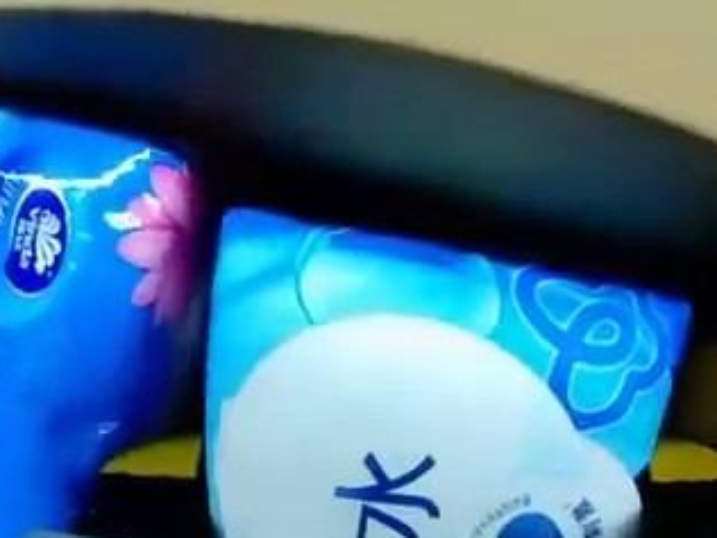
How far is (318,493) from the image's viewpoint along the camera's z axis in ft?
0.240

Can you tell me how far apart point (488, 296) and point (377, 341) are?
0.81 inches

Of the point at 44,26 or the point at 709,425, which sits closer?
the point at 44,26

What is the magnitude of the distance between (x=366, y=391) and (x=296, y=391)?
1.1 centimetres

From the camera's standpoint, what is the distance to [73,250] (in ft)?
0.262

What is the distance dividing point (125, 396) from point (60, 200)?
40mm

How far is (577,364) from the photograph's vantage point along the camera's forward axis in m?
0.076

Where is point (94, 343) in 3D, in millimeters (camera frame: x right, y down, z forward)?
(-51, 15, 81)

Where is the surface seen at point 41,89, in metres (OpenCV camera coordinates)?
(-0.074, -0.039, 0.087)

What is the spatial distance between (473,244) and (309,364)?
0.036 m

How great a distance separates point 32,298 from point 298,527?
0.065 m

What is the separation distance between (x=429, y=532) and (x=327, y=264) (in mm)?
49

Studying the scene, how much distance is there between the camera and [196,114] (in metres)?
0.083

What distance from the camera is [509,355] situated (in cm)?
7.5

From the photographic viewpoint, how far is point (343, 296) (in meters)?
0.080

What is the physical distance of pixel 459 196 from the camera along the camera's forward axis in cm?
8.4

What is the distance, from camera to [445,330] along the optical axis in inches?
2.96

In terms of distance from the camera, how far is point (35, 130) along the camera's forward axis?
0.085 metres

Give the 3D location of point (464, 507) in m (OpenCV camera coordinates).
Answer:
(0.017, 0.040, 0.072)
